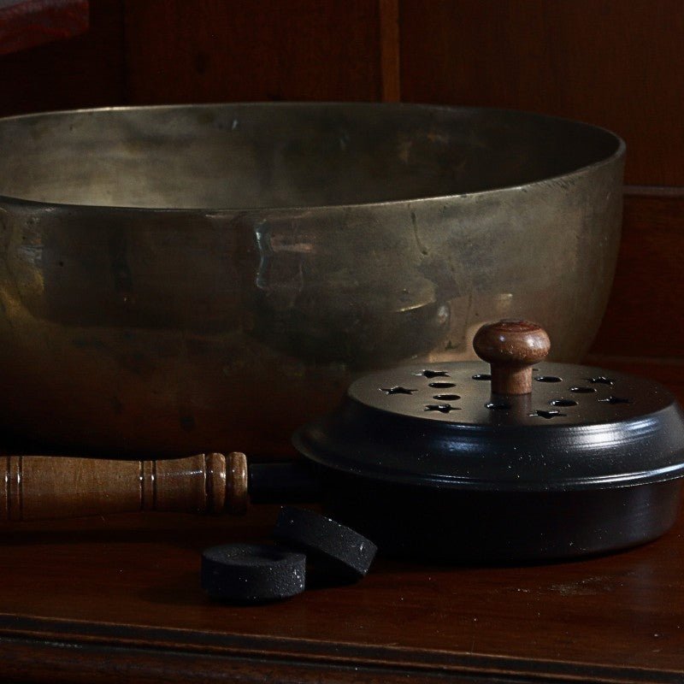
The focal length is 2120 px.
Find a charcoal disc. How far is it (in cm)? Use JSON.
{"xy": [252, 573], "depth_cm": 67.3}
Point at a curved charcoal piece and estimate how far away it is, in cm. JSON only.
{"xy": [325, 542], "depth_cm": 68.0}
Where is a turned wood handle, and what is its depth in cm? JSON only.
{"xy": [511, 353], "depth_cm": 72.2}
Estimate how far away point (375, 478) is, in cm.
70.0
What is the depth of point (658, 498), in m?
0.714
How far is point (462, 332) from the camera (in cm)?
81.4
